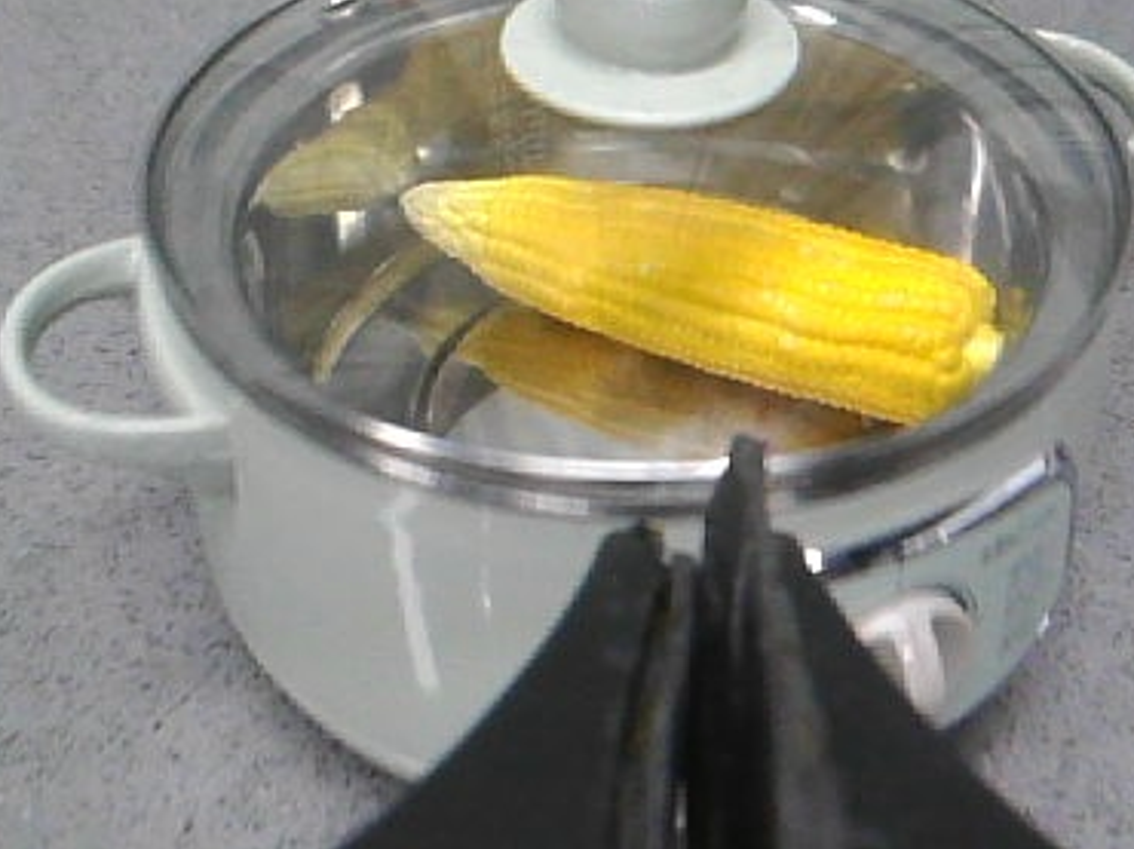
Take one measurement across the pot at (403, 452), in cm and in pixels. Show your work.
Real size ~ 23.8 cm
Edge pixels: (92, 248), (1090, 447)
Size in pixels = sqrt((1090 - 92)**2 + (447 - 248)**2) = 1018 px
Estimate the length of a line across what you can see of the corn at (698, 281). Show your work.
Real size ~ 4.4 cm
Edge pixels: (677, 361), (721, 198)
Size in pixels = sqrt((721 - 677)**2 + (361 - 198)**2) = 169 px
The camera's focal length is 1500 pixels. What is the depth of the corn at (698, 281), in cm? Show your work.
Distance = focal length * real size / size in pixels = 1500 * 4.4 / 169 = 39.1 cm
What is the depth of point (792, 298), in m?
0.371
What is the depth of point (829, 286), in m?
0.371
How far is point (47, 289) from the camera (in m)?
0.345
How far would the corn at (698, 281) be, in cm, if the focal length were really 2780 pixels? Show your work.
Distance = focal length * real size / size in pixels = 2780 * 4.4 / 169 = 72.4 cm
